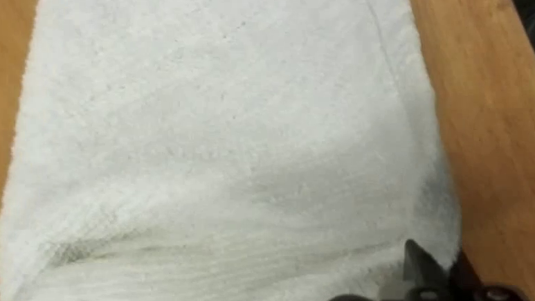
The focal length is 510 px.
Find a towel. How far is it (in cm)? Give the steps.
Location: (228, 173)
Edge pixels: (3, 202), (455, 202)
Span in the image = 455 - 3 = 452 px
Real span: about 21.6 cm
Distance from the camera = focal length * real span / span in the image = 510 * 21.6 / 452 = 24.4 cm
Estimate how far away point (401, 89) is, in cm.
24.7
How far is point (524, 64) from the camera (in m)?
0.25
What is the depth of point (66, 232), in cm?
24.1
